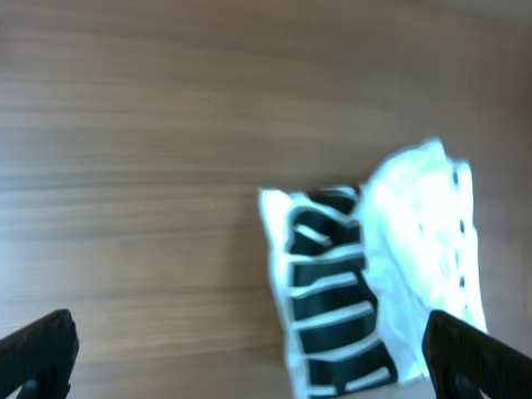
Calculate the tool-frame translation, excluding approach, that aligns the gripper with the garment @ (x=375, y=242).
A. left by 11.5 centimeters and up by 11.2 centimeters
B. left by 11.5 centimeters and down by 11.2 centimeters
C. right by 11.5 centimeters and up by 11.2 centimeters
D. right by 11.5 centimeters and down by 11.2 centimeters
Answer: D.
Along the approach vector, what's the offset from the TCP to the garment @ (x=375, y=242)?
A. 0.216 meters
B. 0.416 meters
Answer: A.
